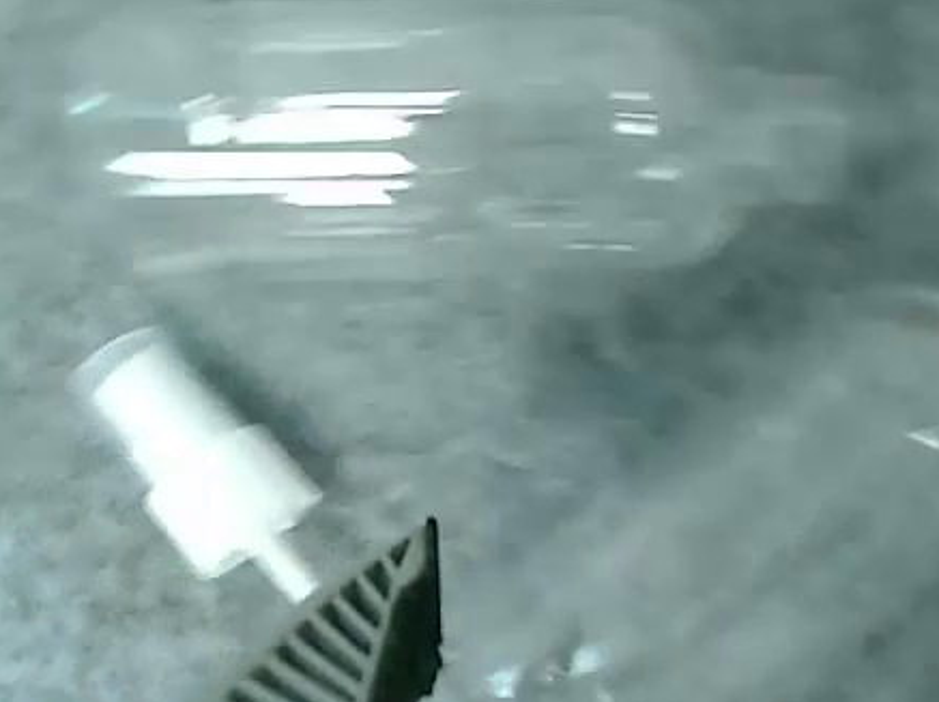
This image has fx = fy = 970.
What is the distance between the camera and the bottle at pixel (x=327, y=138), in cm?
17.6 centimetres

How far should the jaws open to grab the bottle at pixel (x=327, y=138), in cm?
4.8 centimetres

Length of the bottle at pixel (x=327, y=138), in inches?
5.4 inches

